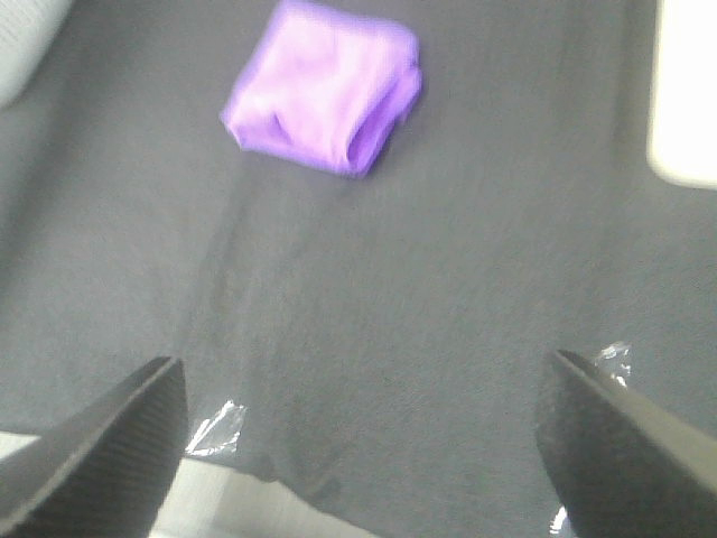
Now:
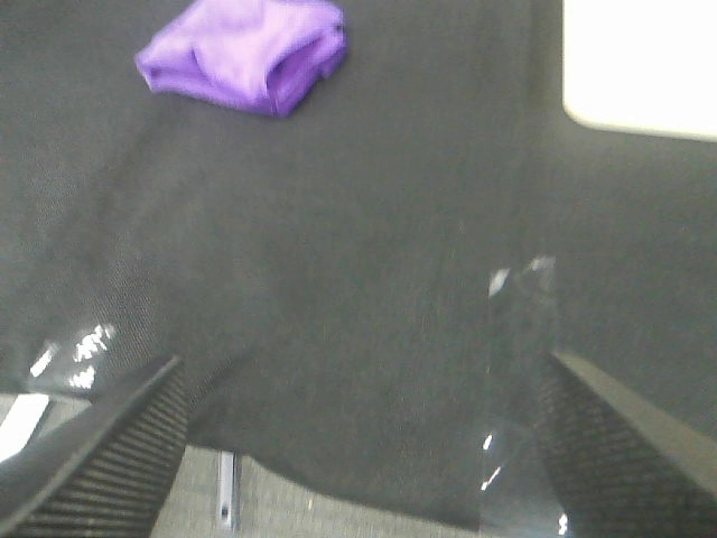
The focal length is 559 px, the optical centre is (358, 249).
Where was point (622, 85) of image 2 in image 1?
[716, 127]
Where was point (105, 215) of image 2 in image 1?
[221, 292]
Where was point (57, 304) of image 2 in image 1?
[195, 382]
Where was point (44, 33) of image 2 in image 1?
[135, 81]
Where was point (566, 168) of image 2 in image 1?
[648, 236]
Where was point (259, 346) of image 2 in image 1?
[362, 428]
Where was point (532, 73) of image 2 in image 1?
[619, 112]
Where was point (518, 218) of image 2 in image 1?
[596, 296]
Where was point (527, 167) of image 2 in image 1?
[607, 235]
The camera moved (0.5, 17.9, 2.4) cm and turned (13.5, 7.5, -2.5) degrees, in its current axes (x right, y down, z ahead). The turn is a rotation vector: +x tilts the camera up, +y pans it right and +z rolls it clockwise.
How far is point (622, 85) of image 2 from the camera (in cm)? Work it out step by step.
Same point in image 1: (716, 127)
Lens distortion: small
Without the rotation = (716, 127) rotated by (-13.5, -7.5, 2.5) degrees = (616, 277)
Shift in y = 277 - 85 = 192 px
Pixels from centre = 277 - 249 = 28 px
Depth = (focal length × move down - pixels from centre × move ahead) / shift = (559 × 17.9 - 28 × 2.4) / 192 = (10006.1 - 67.2) / 192 = 9938.9 / 192 = 51.8 cm
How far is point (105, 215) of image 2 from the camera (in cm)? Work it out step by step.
Same point in image 1: (221, 292)
Lens distortion: small
Without the rotation = (221, 292) rotated by (-13.5, -7.5, 2.5) degrees = (126, 426)
Shift in y = 426 - 215 = 211 px
Pixels from centre = 426 - 249 = 177 px
Depth = (focal length × move down - pixels from centre × move ahead) / shift = (559 × 17.9 - 177 × 2.4) / 211 = (10006.1 - 424.8) / 211 = 9581.3 / 211 = 45.4 cm
